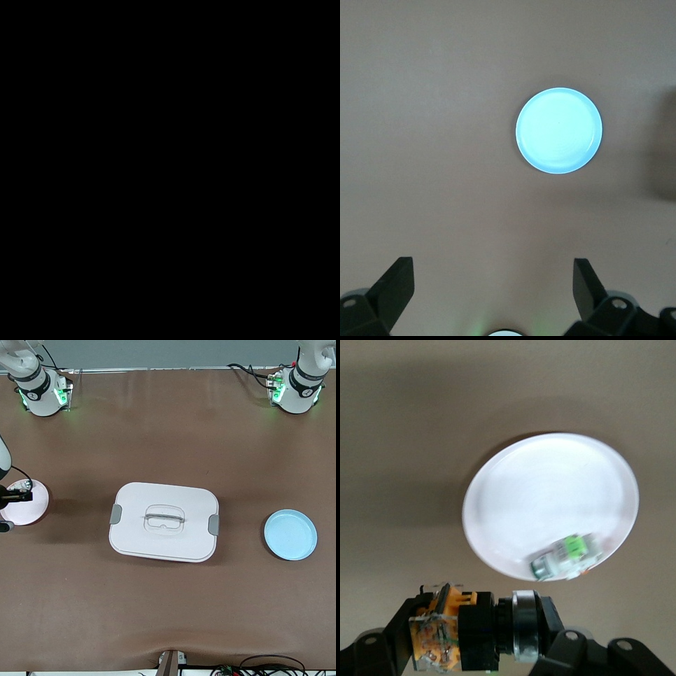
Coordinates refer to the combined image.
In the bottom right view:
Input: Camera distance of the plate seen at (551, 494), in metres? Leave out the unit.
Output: 0.29
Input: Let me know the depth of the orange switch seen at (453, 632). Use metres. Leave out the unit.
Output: 0.13
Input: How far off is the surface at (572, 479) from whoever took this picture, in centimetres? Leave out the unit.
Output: 29
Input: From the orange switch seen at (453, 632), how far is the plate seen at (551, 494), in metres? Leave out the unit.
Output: 0.20
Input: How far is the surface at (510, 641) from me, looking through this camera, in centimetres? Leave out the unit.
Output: 13
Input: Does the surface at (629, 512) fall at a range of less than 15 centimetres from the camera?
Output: no
